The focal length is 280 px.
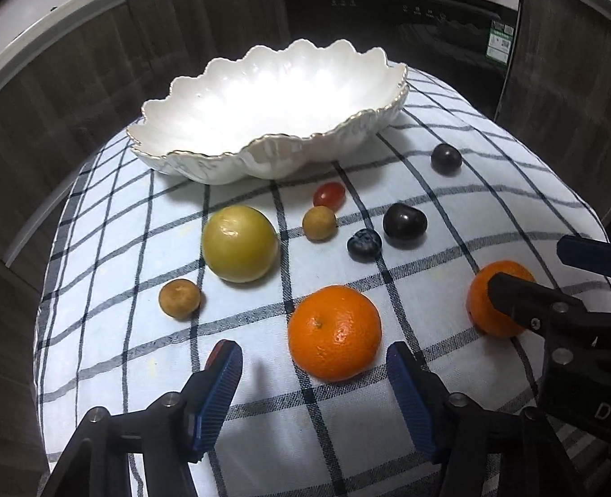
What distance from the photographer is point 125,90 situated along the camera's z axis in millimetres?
464

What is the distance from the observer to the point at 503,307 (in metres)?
0.104

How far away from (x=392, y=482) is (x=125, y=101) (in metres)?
0.767

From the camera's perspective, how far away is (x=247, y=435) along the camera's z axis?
4.73 inches

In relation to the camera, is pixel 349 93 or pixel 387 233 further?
pixel 349 93

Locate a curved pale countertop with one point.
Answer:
(34,46)

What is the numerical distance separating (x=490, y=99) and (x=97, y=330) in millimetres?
699

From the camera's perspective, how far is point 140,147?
206 millimetres

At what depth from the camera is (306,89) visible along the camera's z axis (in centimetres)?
32.5

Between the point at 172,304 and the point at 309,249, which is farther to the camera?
the point at 309,249

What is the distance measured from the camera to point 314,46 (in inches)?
12.10

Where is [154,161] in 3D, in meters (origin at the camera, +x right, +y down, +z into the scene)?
(-0.118, -0.071, 0.187)

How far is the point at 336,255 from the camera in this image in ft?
0.596

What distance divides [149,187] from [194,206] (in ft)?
0.262

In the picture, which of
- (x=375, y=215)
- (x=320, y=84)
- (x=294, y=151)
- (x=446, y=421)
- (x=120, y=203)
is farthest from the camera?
(x=320, y=84)

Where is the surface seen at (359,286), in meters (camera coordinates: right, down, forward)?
(0.033, 0.023, 0.166)

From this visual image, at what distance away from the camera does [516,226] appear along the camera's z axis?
6.85 inches

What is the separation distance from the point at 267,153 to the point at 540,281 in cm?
21.0
